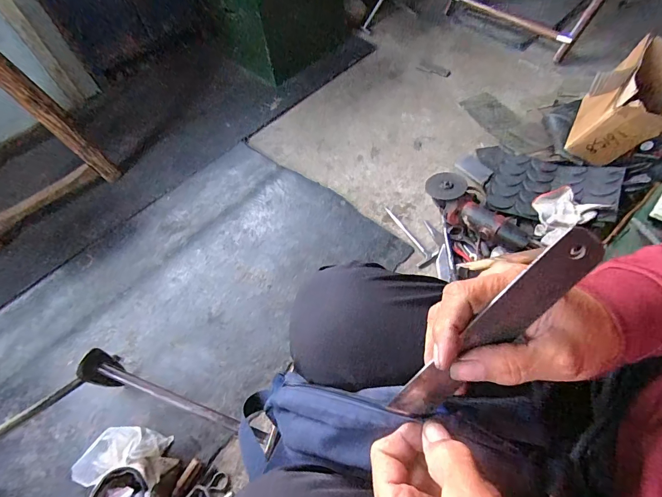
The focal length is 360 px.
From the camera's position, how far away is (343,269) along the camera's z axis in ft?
1.164

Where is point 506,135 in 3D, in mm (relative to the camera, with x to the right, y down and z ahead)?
(475, -307, 981)

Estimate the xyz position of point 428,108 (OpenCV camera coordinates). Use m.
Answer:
(0.289, -0.415, 1.069)

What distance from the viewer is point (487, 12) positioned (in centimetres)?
114.7

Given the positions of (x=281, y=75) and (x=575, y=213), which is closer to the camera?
(x=575, y=213)

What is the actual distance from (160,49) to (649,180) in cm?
128.0

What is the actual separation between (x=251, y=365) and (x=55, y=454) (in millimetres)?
368

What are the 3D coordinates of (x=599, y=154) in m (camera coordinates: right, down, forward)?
(0.599, -0.209, 0.807)

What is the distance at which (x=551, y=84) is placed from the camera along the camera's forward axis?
3.442 ft

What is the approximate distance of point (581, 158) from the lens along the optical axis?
2.760 ft

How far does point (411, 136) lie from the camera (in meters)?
1.053

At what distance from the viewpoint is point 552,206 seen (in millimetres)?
780

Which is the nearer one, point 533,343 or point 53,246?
point 533,343

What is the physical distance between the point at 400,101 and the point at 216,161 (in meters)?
0.572

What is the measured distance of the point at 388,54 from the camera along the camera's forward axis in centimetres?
111.3

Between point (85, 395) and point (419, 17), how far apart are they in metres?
1.317

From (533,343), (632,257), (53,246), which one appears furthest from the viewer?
(53,246)

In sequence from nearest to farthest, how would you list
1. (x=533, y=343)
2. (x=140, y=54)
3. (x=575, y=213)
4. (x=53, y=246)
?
(x=533, y=343) < (x=575, y=213) < (x=53, y=246) < (x=140, y=54)

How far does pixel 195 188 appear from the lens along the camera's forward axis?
976 millimetres

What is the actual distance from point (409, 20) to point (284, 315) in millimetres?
973

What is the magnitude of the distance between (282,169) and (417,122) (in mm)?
424

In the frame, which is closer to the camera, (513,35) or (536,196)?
(536,196)

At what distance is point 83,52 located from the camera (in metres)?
1.040
